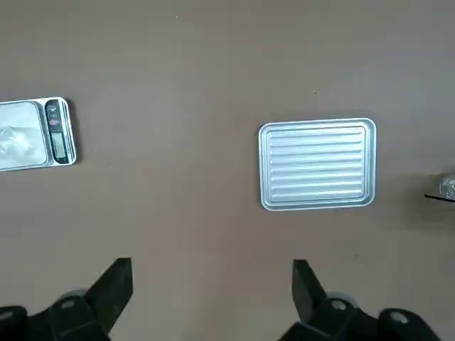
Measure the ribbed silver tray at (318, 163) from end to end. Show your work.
True span ≈ 26.0 cm
Edges: (259, 167), (376, 161)
Span in the image = √((376 − 259)² + (167 − 161)²) = 117 px
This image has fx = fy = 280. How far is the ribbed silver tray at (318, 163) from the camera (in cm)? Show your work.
Distance = focal length × true span ÷ span in the image = 280 × 26.0 ÷ 117 = 62.2 cm
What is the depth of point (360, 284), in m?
0.665
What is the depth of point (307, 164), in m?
0.621
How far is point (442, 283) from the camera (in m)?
0.662
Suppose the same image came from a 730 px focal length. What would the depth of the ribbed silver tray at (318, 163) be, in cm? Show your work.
Distance = focal length × true span ÷ span in the image = 730 × 26.0 ÷ 117 = 162.2 cm
